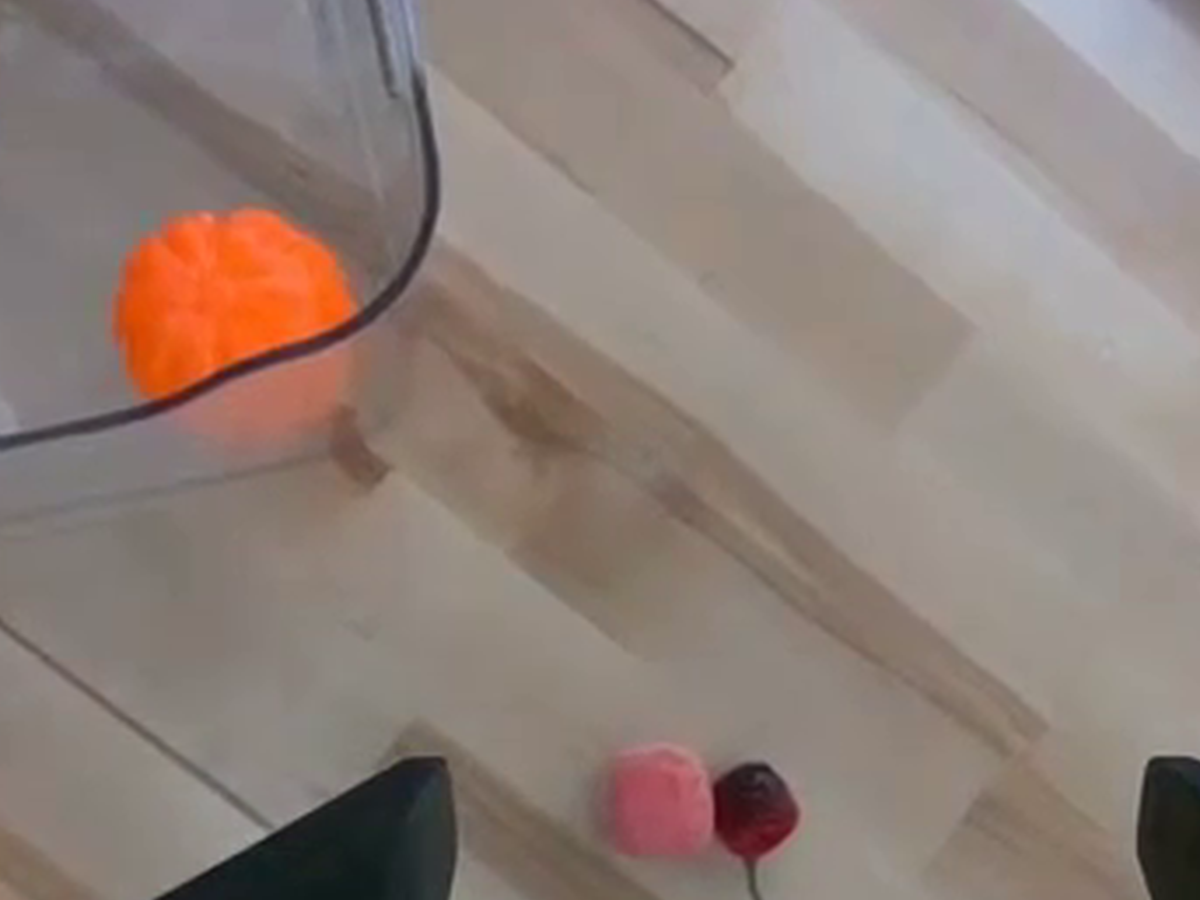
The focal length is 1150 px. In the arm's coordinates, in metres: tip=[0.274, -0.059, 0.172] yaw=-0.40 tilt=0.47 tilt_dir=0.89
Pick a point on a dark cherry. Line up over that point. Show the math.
Dark cherry: pixel (753, 817)
Where the gripper would land: (673, 760)
Offset right in the picture ≈ 0.020 m
Offset up in the picture ≈ -0.013 m
Picture right, in the arm's axes = (cos(yaw), sin(yaw)) = (cos(-0.40), sin(-0.40)) = (0.921, -0.389)
Picture up, in the arm's axes = (-sin(yaw), cos(yaw)) = (0.389, 0.921)
Move = offset right × picture right + offset up × picture up = 0.020 × (0.921, -0.389) + (-0.013) × (0.389, 0.921) = (0.013, -0.020) m
Target = tip + move = (0.274, -0.059) + (0.013, -0.020) = (0.287, -0.079) m
Distance to move = √(0.013² + (-0.020)²) = 0.024 m
Lined up to begin with (within 0.02 m)? 0.024 ≥ 0.02, so no
